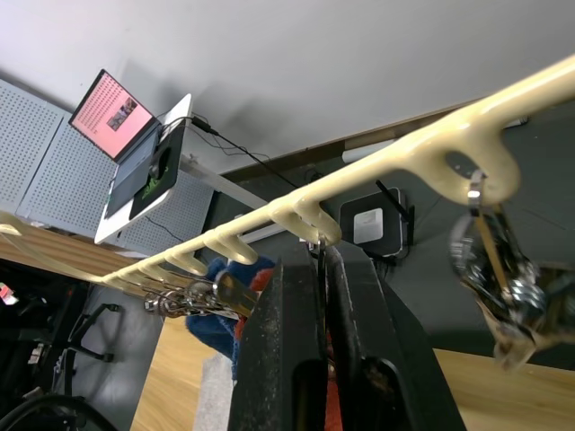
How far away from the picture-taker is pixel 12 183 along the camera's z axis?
4.478ft

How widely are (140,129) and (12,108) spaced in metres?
0.601

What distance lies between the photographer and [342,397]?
0.210 ft

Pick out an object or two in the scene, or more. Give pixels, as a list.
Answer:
- free clip [492,260]

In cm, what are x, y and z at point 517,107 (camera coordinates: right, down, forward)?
(4.0, -1.9, 6.0)

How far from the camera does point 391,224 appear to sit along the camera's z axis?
1.077 meters

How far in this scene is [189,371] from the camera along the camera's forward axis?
1.664 feet

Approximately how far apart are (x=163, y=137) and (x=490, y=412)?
43.93 inches

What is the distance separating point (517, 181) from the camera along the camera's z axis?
69 millimetres

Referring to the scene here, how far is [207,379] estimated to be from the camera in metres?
0.471

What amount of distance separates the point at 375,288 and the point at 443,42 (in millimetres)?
973

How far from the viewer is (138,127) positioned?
1.220 meters

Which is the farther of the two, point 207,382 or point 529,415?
point 207,382

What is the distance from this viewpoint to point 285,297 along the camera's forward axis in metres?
0.069

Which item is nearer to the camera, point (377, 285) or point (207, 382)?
point (377, 285)

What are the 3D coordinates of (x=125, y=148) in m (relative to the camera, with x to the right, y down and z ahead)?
(-0.608, -0.245, 1.307)

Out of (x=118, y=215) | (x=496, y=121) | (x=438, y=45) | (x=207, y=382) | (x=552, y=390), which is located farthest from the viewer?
(x=118, y=215)

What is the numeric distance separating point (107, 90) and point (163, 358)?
37.79 inches
